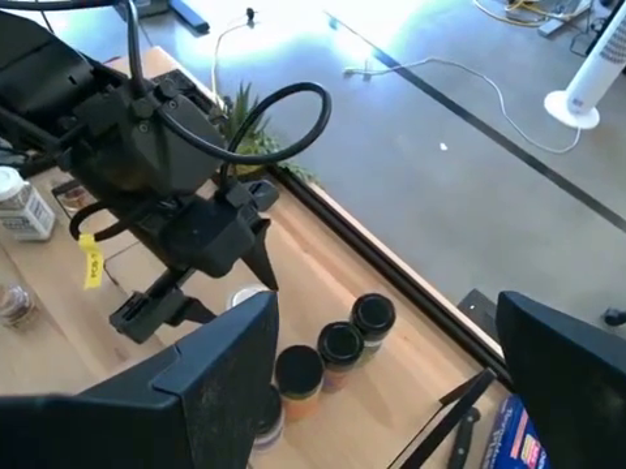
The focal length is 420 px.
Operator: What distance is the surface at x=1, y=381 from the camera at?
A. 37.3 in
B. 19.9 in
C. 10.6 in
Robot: B. 19.9 in
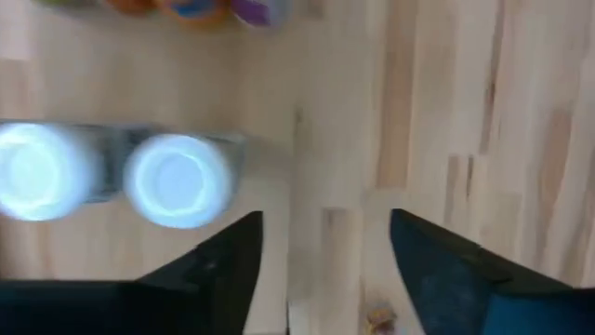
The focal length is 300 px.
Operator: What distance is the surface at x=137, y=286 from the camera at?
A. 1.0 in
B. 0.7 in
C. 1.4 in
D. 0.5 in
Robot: C. 1.4 in
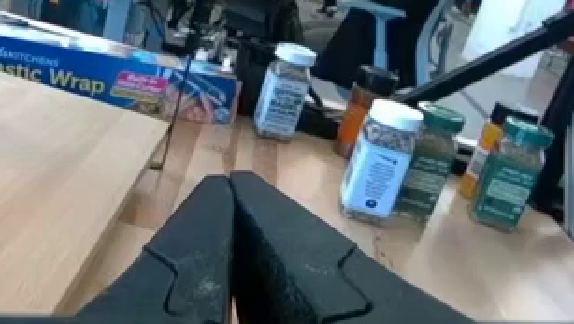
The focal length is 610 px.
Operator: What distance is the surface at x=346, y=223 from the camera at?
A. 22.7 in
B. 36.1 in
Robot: A. 22.7 in
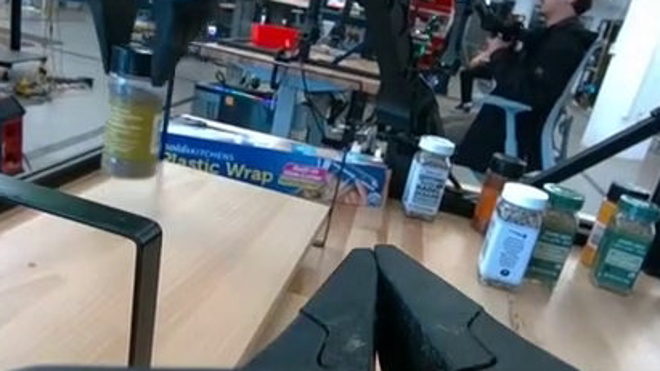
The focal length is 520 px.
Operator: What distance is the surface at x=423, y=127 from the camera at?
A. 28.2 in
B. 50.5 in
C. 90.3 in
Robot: A. 28.2 in
